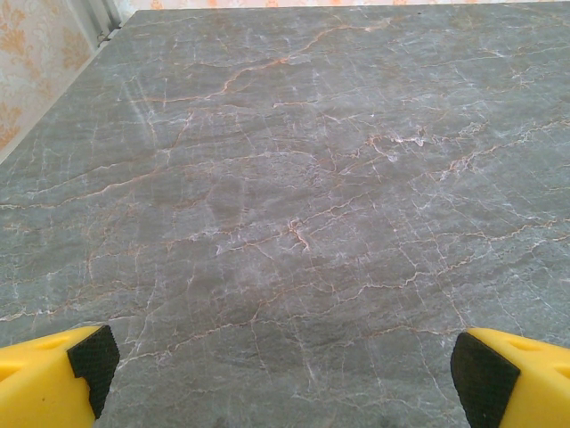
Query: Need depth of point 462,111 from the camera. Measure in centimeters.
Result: Its depth is about 25.2 cm.
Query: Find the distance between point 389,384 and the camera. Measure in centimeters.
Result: Roughly 14.6 cm.
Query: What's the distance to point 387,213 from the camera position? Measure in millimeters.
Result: Its depth is about 201 mm.
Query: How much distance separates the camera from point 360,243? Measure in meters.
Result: Close to 0.190 m.
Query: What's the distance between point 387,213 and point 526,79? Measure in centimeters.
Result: 17.9 cm or so.
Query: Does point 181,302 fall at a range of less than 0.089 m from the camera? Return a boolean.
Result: False
